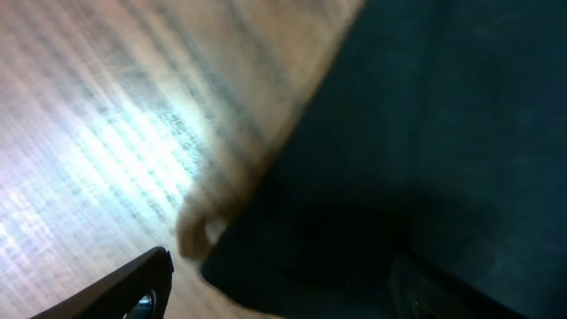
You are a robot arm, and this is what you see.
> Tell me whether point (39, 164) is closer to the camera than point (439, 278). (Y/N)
N
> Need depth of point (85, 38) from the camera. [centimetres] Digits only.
8.6
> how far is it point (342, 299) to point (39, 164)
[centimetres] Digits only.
11.8
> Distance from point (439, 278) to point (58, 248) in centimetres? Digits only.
13.2
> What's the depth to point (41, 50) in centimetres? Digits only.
8.9
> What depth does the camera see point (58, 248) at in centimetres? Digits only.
11.1
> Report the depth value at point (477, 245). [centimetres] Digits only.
9.2
